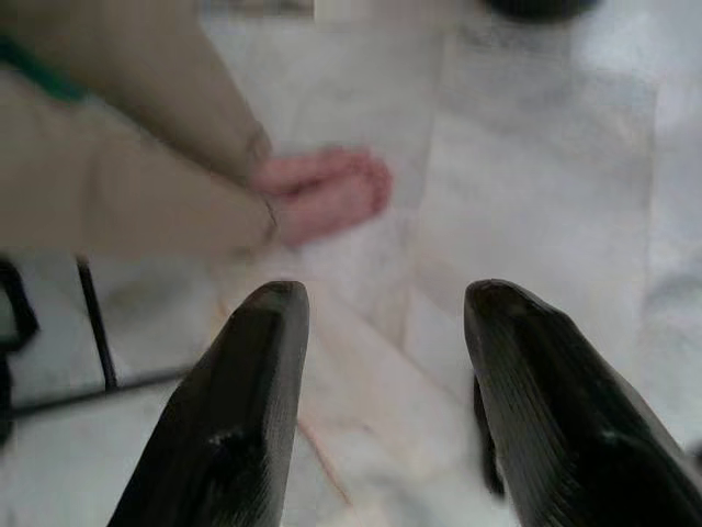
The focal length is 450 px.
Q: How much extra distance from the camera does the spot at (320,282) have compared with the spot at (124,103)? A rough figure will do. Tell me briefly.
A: 27 cm more distance.
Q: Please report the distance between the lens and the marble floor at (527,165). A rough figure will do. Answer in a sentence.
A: The marble floor at (527,165) sits about 68 cm away.
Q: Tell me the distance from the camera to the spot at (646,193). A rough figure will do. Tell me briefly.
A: Roughly 64 cm from the viewpoint.
